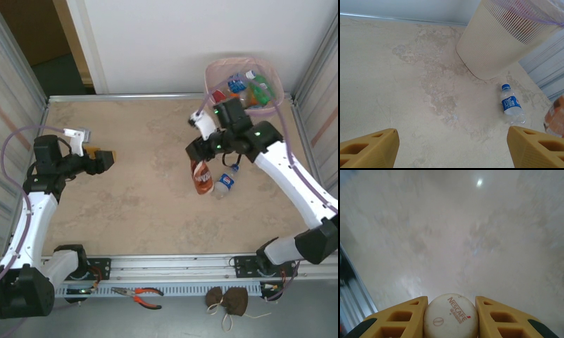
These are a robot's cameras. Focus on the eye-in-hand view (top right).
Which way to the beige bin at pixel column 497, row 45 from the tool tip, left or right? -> right
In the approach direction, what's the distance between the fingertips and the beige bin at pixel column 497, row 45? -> about 348 millimeters
